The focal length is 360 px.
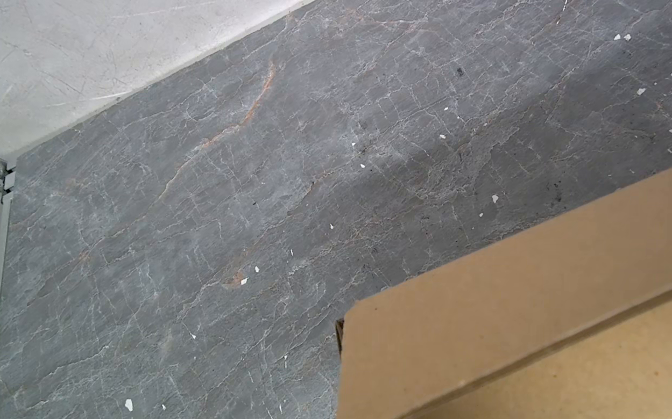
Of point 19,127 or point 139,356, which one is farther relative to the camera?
point 19,127

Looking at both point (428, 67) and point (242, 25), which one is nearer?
point (428, 67)

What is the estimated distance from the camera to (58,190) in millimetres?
424

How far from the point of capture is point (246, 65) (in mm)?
399

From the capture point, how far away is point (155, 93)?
1.410ft

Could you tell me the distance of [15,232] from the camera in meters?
0.422

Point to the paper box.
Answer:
[609,331]

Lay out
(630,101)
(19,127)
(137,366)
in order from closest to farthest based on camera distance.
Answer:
(630,101) → (137,366) → (19,127)

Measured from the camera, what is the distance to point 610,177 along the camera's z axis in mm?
235

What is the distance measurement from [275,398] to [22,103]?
0.446 meters

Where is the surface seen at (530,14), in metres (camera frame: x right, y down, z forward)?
(0.168, -0.155, 0.306)

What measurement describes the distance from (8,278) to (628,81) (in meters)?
0.590

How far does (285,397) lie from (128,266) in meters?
0.195

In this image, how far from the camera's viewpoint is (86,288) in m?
0.357

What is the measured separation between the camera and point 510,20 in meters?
0.310

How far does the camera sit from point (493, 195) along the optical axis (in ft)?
0.846

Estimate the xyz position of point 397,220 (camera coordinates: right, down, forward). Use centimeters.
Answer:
(4.9, 0.8, 27.6)

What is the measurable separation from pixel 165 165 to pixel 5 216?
0.210 meters
